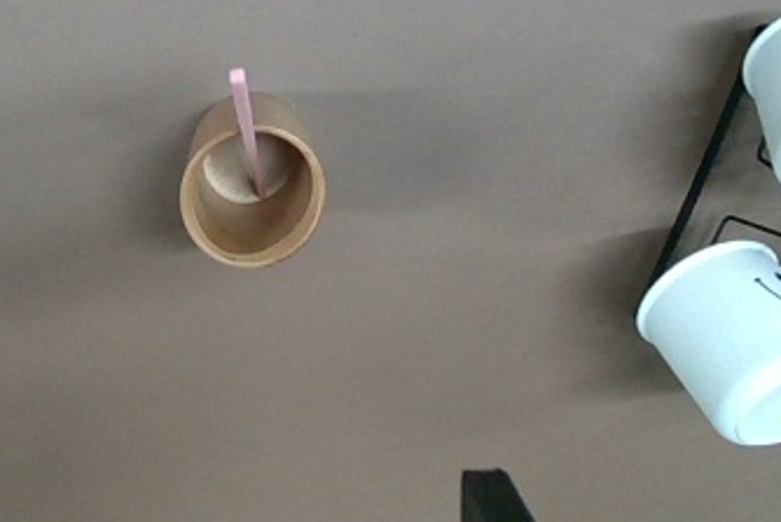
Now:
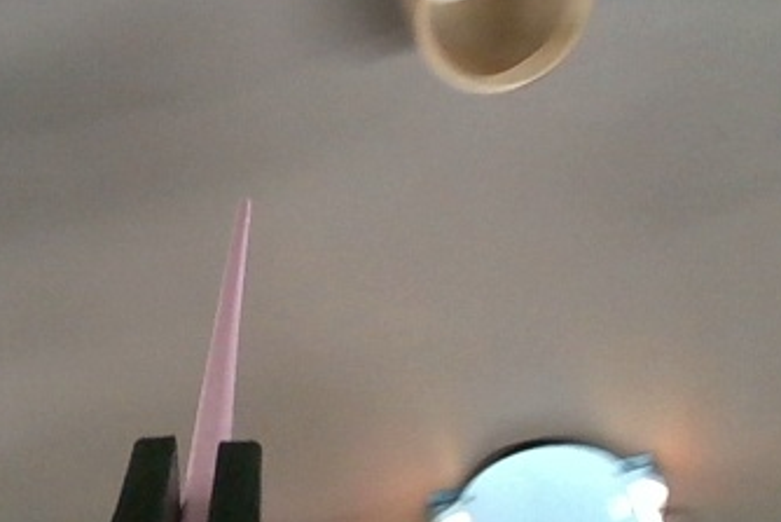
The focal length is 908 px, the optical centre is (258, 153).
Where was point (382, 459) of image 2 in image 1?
out of view
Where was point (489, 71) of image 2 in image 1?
[244, 250]
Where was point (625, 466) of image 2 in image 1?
out of view
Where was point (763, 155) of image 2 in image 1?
[526, 378]
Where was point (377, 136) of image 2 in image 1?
[177, 322]
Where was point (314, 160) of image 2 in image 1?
[117, 339]
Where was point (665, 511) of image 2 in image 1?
out of view
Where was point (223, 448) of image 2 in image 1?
on the gripper
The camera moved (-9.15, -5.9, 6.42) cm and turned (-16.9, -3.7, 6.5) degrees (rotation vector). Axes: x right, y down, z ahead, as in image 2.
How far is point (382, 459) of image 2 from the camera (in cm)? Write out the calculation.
In image 1: out of view, so can't triangulate
Depth ~ 75.1 cm
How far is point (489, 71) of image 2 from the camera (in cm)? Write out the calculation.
In image 1: (244, 250)
Lens distortion: small
With the camera's turn undone = (244, 250) rotated by (16.9, 3.7, -6.5) degrees = (299, -22)
Parallax in x = 299 - 489 = -190 px
Pixels from centre = 299 - 258 = 41 px
Depth = (focal length * move right - pixels from centre * move ahead) / parallax = (908 * (-9.15) - 41 * 6.42) / (-190) = (-8308.2 - 263.22) / (-190) = -8571.42 / (-190) = 45.1 cm
